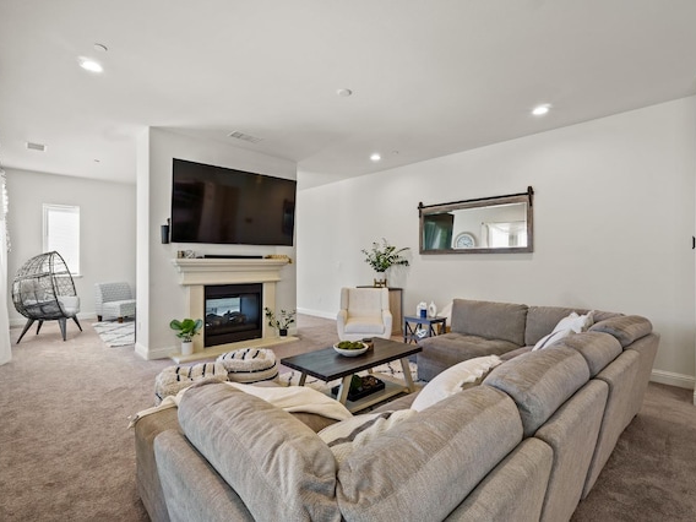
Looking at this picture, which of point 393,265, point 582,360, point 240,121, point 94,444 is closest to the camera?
point 582,360

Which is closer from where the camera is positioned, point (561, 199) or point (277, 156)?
point (561, 199)

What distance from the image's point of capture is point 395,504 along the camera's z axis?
2.22 ft

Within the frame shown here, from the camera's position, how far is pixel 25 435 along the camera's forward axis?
2346 millimetres

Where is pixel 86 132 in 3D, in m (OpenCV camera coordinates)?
(-3.13, -1.53, 4.21)

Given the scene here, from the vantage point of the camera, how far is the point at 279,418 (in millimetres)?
930

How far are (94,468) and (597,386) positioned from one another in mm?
2602

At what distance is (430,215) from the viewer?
5.28 meters

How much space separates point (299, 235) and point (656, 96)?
5750 mm

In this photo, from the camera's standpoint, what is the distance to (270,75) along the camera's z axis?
9.63 ft

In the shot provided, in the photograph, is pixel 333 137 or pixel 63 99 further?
pixel 333 137

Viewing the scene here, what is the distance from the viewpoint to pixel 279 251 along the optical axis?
17.6ft

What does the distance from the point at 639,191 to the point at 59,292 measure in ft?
26.9

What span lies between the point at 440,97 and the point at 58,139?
4625mm

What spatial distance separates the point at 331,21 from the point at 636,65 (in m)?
2.41

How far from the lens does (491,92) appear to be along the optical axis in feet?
10.7

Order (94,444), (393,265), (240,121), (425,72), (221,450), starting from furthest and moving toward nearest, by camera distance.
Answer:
(393,265) > (240,121) > (425,72) > (94,444) > (221,450)

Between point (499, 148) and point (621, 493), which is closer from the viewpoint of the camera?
point (621, 493)

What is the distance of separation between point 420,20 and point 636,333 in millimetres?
2352

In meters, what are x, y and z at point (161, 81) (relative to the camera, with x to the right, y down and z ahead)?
(-1.59, -1.53, 3.01)

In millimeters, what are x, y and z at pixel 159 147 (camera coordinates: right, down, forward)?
(-2209, -1330, 4149)

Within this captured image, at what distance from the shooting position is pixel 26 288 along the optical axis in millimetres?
5031

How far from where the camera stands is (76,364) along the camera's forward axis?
3.85m
